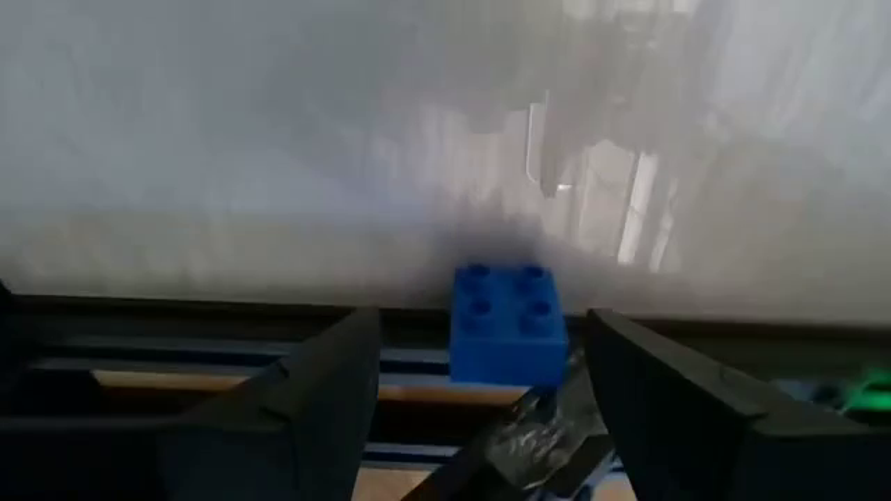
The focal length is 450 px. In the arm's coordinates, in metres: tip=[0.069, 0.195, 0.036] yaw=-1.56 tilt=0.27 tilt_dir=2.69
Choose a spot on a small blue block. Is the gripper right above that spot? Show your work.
Small blue block: at (508, 345)
Going straight down, the gripper lands at: (496, 239)
Gap right in the picture ≈ 0.005 m
Gap up in the picture ≈ -0.016 m
Picture right, in the arm's axes = (cos(yaw), sin(yaw)) = (cos(-1.56), sin(-1.56)) = (0.011, -1.000)
Picture up, in the arm's axes = (-sin(yaw), cos(yaw)) = (1.000, 0.011)
Move = gap right × picture right + gap up × picture up = 0.005 × (0.011, -1.000) + (-0.016) × (1.000, 0.011) = (-0.016, -0.005) m
Target = tip + move = (0.069, 0.195) + (-0.016, -0.005) = (0.053, 0.190) m
Distance to move = √((-0.016)² + (-0.005)²) = 0.017 m
Lined up (within 0.02 m)? 0.017 < 0.02, so yes
